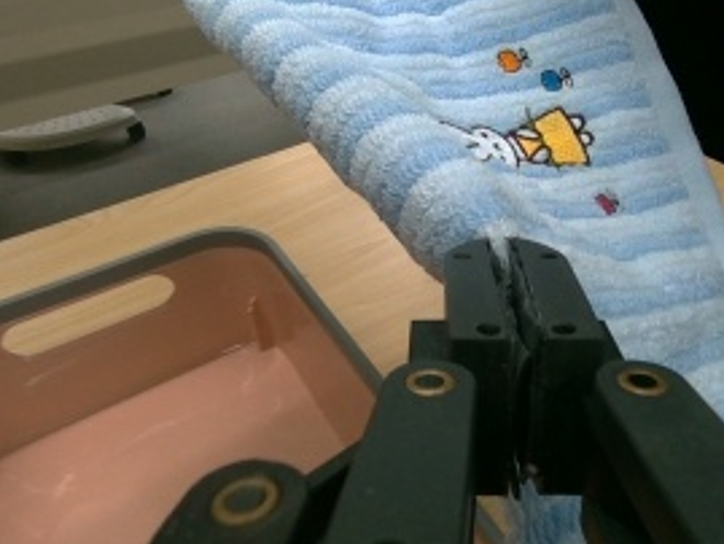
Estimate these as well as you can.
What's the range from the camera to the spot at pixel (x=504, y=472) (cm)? Roughly 8.2 cm.
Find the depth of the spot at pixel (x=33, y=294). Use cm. The depth is 31.5 cm.
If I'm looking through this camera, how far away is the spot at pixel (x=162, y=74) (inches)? Its depth is about 56.4 in.
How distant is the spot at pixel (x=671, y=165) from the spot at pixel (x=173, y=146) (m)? Close to 1.842 m.
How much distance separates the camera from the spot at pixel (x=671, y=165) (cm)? Somewhere near 17.8 cm.
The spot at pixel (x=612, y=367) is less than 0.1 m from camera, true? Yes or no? yes
